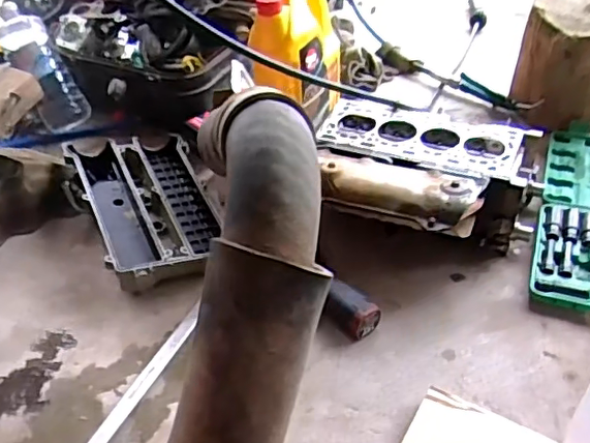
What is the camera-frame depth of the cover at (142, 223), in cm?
105.4
